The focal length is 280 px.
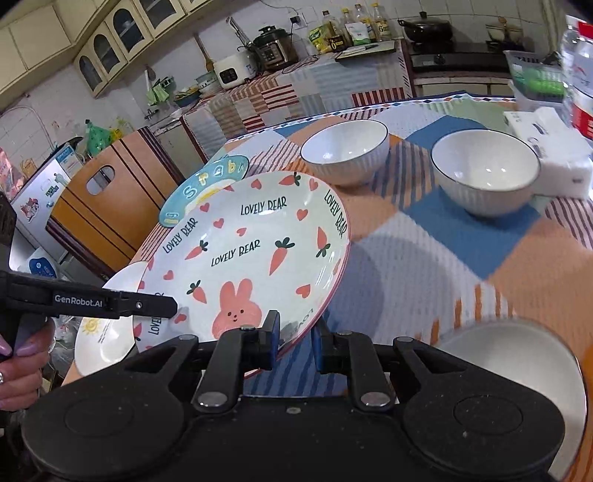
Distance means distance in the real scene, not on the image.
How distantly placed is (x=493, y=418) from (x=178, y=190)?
1.917 feet

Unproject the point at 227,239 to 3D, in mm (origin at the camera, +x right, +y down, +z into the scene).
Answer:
(-58, -16, 237)

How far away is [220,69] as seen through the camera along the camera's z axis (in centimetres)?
132.1

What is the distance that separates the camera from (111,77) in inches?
57.89

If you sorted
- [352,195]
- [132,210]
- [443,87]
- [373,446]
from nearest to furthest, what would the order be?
[373,446] < [352,195] < [132,210] < [443,87]

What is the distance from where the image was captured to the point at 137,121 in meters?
2.023

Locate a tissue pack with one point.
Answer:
(555, 156)

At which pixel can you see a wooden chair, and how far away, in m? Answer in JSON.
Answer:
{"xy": [111, 207], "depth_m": 0.607}

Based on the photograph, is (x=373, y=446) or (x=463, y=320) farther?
(x=463, y=320)

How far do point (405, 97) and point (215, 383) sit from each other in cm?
132.3

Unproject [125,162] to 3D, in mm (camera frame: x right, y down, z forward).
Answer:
(-461, -262, 626)

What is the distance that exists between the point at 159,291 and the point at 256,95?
4.445 ft

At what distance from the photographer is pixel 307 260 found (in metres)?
0.180

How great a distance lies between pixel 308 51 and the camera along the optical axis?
4.300ft

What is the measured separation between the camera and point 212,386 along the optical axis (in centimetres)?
6.2

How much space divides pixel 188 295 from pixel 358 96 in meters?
1.241

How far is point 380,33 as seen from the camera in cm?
105.9

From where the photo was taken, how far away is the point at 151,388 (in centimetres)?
5.6

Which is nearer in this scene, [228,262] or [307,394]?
[307,394]
